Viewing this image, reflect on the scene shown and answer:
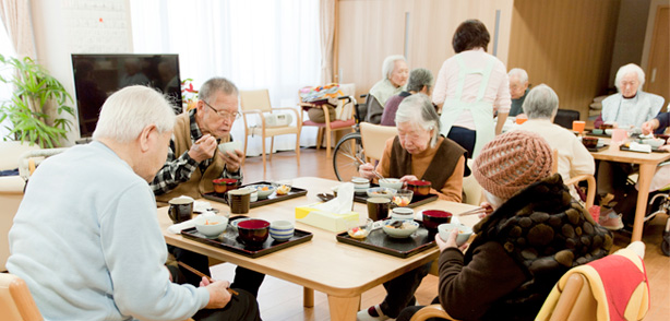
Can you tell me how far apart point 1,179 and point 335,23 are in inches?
219

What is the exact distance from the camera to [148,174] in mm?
1280

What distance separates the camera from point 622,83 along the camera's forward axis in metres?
4.24

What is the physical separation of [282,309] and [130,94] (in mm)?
1625

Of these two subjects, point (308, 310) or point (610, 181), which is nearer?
point (308, 310)

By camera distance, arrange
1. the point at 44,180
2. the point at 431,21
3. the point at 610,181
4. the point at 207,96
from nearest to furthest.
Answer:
1. the point at 44,180
2. the point at 207,96
3. the point at 610,181
4. the point at 431,21

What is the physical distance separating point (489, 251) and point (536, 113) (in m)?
2.02

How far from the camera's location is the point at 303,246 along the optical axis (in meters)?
1.56

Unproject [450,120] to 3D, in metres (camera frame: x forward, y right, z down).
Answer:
(3.47, 0.79, -0.27)

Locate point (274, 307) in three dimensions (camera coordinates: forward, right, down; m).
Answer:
(2.57, -0.31, 0.75)

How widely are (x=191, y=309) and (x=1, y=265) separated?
6.85 feet

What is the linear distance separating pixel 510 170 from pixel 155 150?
34.7 inches

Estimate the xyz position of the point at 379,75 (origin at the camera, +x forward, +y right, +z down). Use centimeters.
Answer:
(696, 61, -117)

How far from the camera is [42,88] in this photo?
409 centimetres

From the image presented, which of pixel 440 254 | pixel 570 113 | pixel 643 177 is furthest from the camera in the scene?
pixel 570 113

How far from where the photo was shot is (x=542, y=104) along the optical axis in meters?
2.91

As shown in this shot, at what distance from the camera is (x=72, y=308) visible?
3.64ft

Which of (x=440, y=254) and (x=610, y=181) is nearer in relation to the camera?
(x=440, y=254)

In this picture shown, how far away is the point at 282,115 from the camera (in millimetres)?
6043

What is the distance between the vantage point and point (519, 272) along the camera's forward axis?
3.85 ft

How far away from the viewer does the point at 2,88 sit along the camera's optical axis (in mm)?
4387

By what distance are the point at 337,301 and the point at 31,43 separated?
4.12 meters
